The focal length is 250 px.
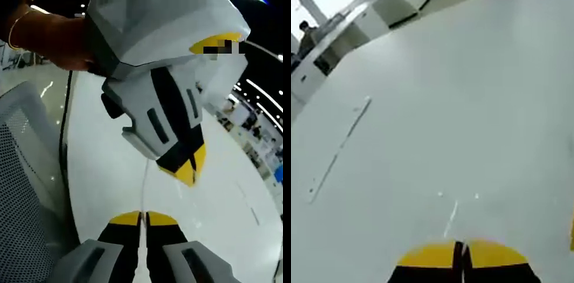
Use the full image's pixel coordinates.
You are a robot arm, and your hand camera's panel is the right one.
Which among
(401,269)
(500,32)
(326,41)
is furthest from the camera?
(326,41)

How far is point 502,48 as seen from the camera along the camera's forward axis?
434mm

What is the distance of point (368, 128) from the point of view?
0.53m

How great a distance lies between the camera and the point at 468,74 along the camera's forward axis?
43.9 cm

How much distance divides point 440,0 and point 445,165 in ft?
14.46

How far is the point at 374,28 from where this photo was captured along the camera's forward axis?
10.228 feet

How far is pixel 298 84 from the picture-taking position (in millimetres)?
2229

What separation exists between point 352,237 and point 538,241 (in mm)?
270

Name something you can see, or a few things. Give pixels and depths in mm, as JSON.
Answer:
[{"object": "white table", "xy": [426, 114], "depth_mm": 435}, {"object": "resealable bag", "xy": [451, 215], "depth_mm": 280}]

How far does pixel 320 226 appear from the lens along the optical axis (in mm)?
413

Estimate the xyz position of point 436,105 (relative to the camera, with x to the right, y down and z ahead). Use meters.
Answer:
(0.007, -0.062, 0.433)

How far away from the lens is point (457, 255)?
0.316 ft

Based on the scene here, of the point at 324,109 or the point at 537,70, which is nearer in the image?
the point at 537,70

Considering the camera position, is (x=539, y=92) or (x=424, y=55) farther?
(x=424, y=55)

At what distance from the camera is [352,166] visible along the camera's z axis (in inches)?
18.57

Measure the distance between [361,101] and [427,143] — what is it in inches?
13.58

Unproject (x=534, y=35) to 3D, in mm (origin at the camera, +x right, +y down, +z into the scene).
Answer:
(188, -196, 402)

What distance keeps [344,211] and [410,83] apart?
1.009 feet
